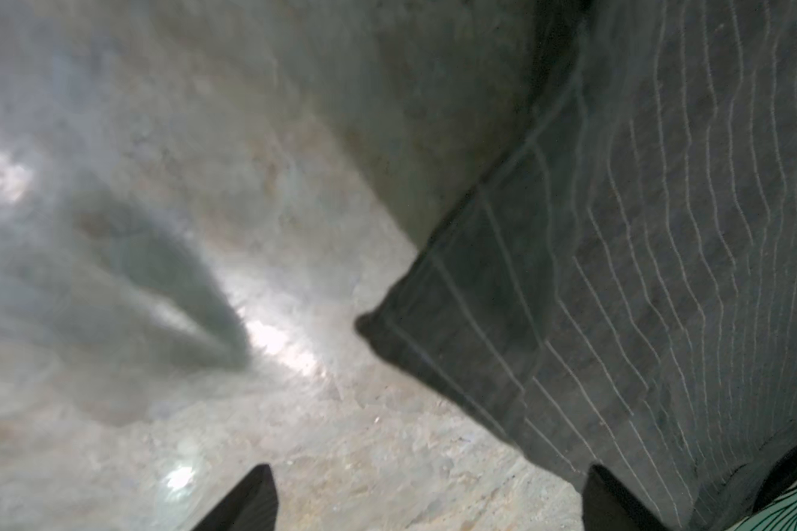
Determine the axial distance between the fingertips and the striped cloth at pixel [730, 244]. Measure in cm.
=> 9.2 centimetres along the approach axis.
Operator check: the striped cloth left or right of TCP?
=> Right for the striped cloth.
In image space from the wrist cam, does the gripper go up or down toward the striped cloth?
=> Up from the camera's view.
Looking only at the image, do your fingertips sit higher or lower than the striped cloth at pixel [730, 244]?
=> The fingertips are lower in the image.
